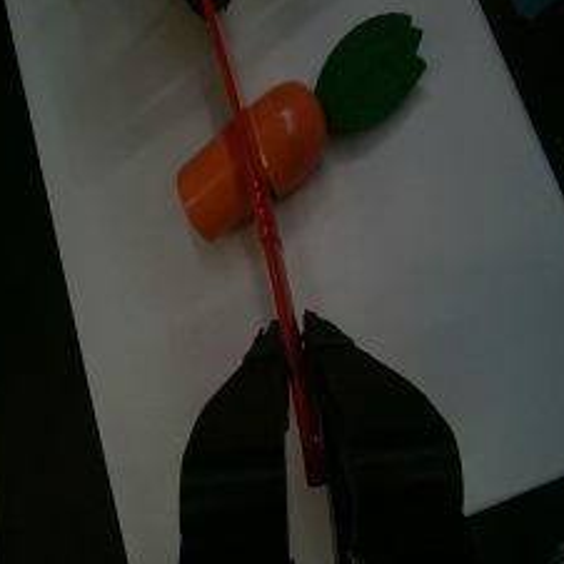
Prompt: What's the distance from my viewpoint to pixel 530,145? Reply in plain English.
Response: The z-distance from the camera to pixel 530,145 is 0.185 m.

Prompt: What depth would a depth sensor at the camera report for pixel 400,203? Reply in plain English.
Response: Pixel 400,203 is at a depth of 0.198 m.

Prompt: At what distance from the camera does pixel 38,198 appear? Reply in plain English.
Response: The picture puts pixel 38,198 at a depth of 0.261 m.

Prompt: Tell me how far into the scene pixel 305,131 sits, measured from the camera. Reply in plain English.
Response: Seen from the camera, pixel 305,131 lies at a depth of 0.183 m.

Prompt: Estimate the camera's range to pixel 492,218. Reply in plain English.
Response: Pixel 492,218 lies at roughly 0.186 m from the camera.

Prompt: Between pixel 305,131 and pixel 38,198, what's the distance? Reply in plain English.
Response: The segment joining pixel 305,131 and pixel 38,198 has a length of 0.190 m.

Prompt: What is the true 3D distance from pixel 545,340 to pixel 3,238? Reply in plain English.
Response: The actual distance between pixel 545,340 and pixel 3,238 is close to 0.323 m.

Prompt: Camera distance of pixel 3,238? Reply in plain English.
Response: From the lens, pixel 3,238 is about 0.265 m away.

